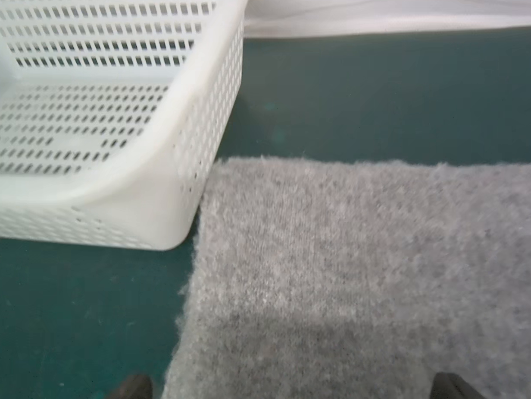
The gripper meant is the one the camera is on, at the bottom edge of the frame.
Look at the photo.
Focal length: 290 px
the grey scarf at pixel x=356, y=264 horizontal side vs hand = Right.
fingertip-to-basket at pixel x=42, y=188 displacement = Left by 10 cm, up by 5 cm, forward by 5 cm.
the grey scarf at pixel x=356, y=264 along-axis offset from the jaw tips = 8 cm.
